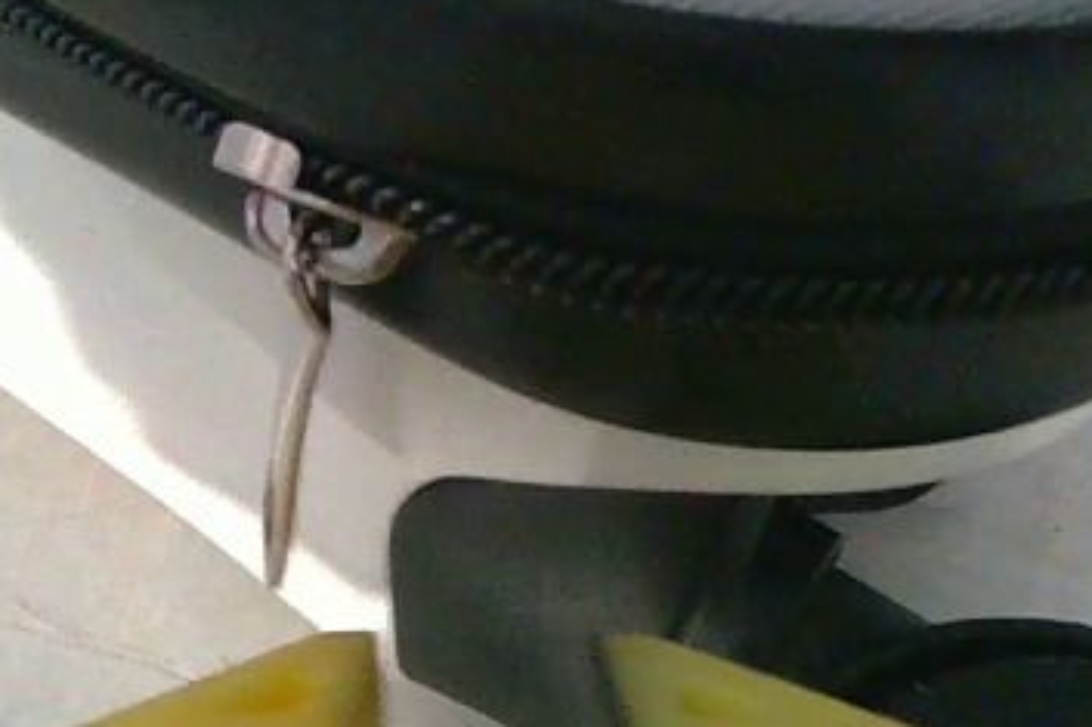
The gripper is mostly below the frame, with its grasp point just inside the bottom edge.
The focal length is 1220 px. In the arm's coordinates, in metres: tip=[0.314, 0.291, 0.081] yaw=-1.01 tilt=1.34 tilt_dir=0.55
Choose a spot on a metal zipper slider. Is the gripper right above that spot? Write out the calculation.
Metal zipper slider: at (332, 249)
Going straight down, the gripper lands: below the image
Error right in the image: about -0.012 m
Error up in the image: about 0.013 m
Image right, in the arm's axes = (cos(yaw), sin(yaw)) = (cos(-1.01), sin(-1.01)) = (0.532, -0.847)
Image up, in the arm's axes = (-sin(yaw), cos(yaw)) = (0.847, 0.532)
Move = error right * image right + error up * image up = -0.012 * (0.532, -0.847) + 0.013 * (0.847, 0.532) = (0.005, 0.017) m
New position = tip + move = (0.314, 0.291) + (0.005, 0.017) = (0.319, 0.308) m
Length of the move = sqrt(0.005^2 + 0.017^2) = 0.018 m
Lined up (within 0.02 m)? 0.018 < 0.02, so yes
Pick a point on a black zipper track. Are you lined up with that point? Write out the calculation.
Black zipper track: at (570, 273)
Going straight down, the gripper lands: below the image
Error right in the image: about 0.003 m
Error up in the image: about 0.007 m
Image right, in the arm's axes = (cos(yaw), sin(yaw)) = (cos(-1.01), sin(-1.01)) = (0.532, -0.847)
Image up, in the arm's axes = (-sin(yaw), cos(yaw)) = (0.847, 0.532)
Move = error right * image right + error up * image up = 0.003 * (0.532, -0.847) + 0.007 * (0.847, 0.532) = (0.008, 0.001) m
New position = tip + move = (0.314, 0.291) + (0.008, 0.001) = (0.322, 0.292) m
Length of the move = sqrt(0.008^2 + 0.001^2) = 0.008 m
Lined up (within 0.02 m)? 0.008 < 0.02, so yes
